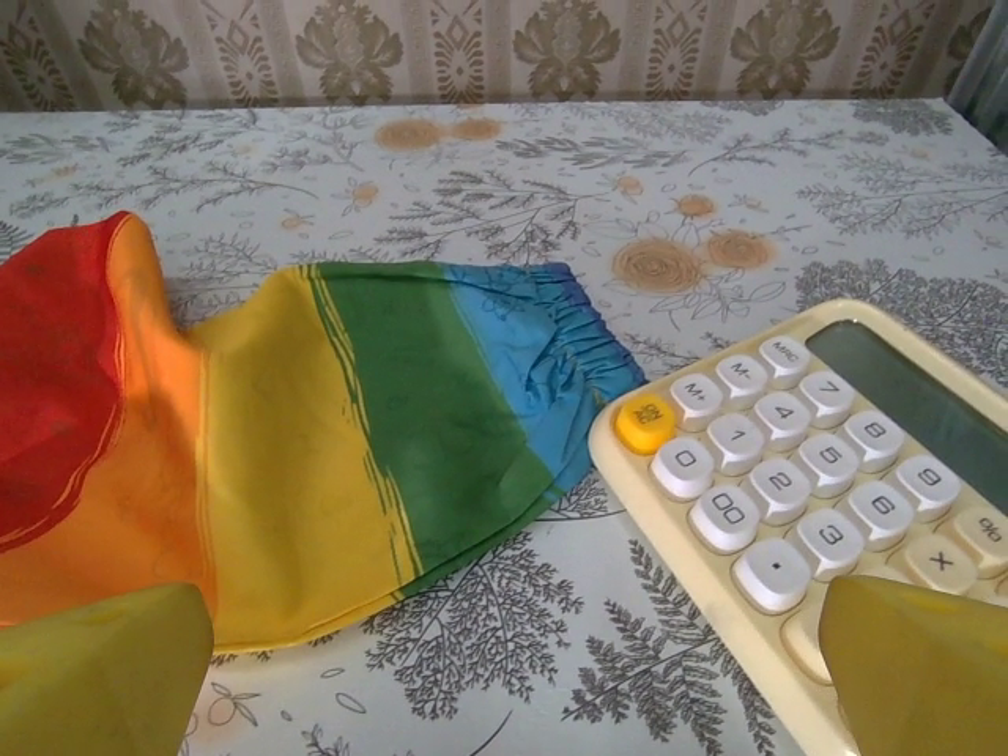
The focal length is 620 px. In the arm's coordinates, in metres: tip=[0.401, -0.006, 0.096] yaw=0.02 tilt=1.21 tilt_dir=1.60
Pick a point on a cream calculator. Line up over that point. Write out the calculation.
Cream calculator: pixel (819, 474)
Where the gripper would land: (520, 750)
Gap right in the picture ≈ 0.087 m
Gap up in the picture ≈ 0.061 m
Picture right, in the arm's axes = (cos(yaw), sin(yaw)) = (cos(0.02), sin(0.02)) = (1.000, 0.020)
Picture up, in the arm's axes = (-sin(yaw), cos(yaw)) = (-0.020, 1.000)
Move = gap right × picture right + gap up × picture up = 0.087 × (1.000, 0.020) + 0.061 × (-0.020, 1.000) = (0.086, 0.063) m
Target = tip + move = (0.401, -0.006) + (0.086, 0.063) = (0.487, 0.057) m
Length of the move = √(0.086² + 0.063²) = 0.107 m
Already lined up (within 0.02 m)? 0.107 ≥ 0.02, so no
